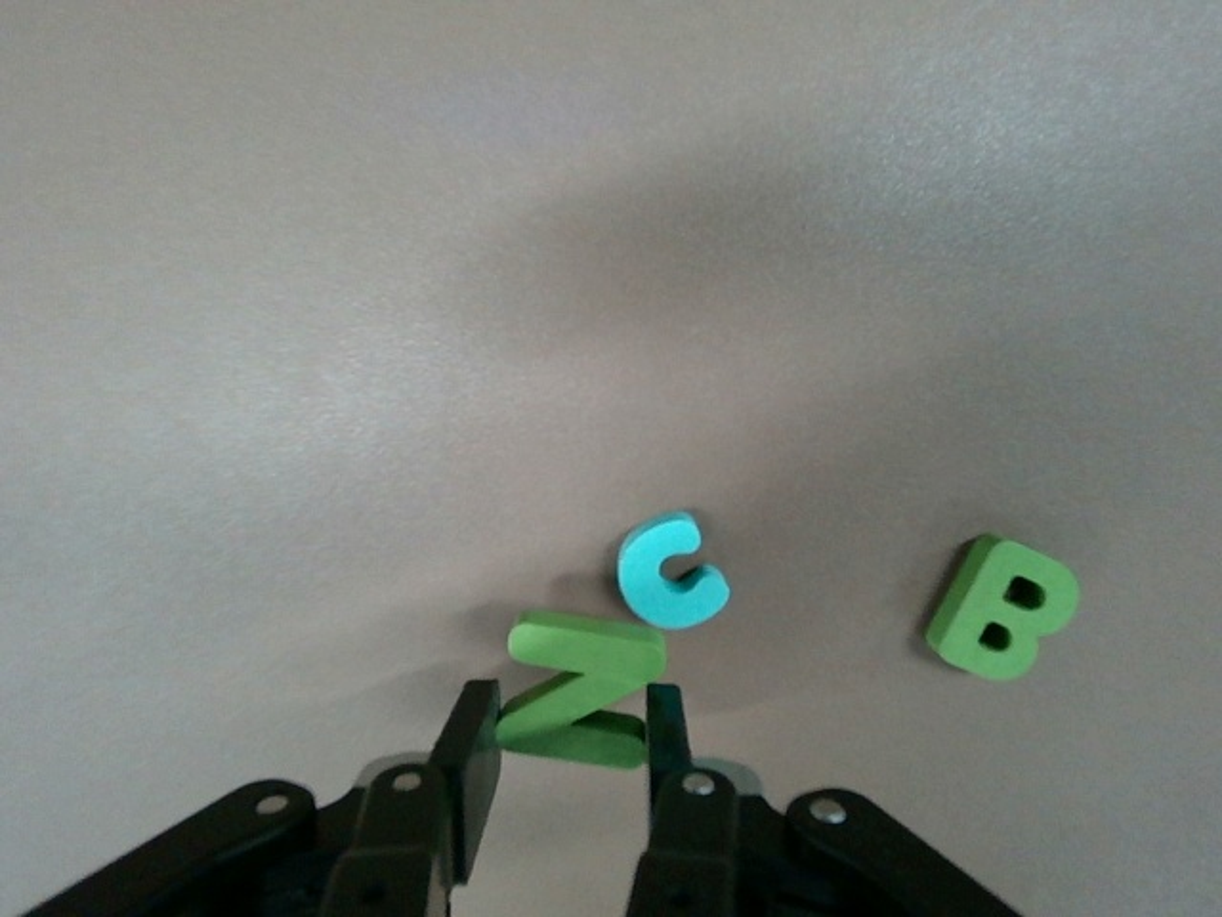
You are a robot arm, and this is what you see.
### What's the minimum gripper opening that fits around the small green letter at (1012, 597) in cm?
Roughly 2.4 cm

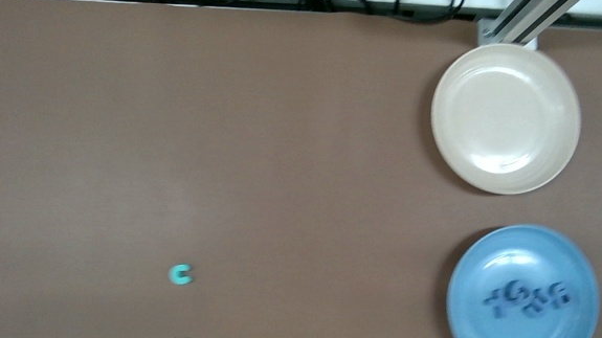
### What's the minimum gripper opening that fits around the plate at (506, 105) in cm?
Roughly 20.2 cm

